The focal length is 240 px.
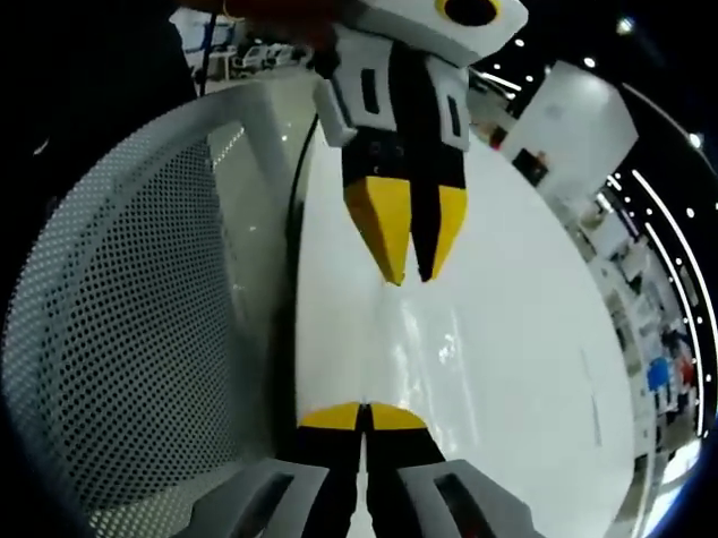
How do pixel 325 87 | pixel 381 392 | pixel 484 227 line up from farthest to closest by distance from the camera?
pixel 484 227, pixel 381 392, pixel 325 87

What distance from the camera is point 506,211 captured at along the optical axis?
555mm

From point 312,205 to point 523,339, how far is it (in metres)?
0.36

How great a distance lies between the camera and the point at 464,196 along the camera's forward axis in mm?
112

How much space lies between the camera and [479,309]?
28.6cm

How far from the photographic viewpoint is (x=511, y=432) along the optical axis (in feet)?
0.62

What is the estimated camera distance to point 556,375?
0.27m

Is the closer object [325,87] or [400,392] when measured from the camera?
[325,87]

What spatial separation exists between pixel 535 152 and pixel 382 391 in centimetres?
259.1

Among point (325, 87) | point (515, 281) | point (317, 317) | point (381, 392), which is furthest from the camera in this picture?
point (515, 281)

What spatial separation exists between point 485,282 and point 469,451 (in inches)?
9.37

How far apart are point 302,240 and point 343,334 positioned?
0.11m

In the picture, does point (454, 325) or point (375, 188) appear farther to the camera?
point (454, 325)

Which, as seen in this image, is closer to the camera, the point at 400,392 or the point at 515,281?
the point at 400,392

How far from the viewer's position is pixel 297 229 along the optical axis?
283 mm

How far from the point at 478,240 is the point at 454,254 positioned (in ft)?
0.31

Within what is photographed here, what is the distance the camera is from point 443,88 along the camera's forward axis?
0.10 meters

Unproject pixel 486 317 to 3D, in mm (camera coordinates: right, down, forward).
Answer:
(169, 63, 282)

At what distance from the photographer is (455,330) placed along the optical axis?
0.827ft

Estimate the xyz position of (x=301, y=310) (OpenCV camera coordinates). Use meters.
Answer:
(-0.051, 0.037, 0.208)

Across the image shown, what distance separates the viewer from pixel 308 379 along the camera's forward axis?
173 millimetres

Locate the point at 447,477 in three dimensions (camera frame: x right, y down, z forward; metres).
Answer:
(0.024, 0.055, 0.042)

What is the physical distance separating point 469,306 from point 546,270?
364mm
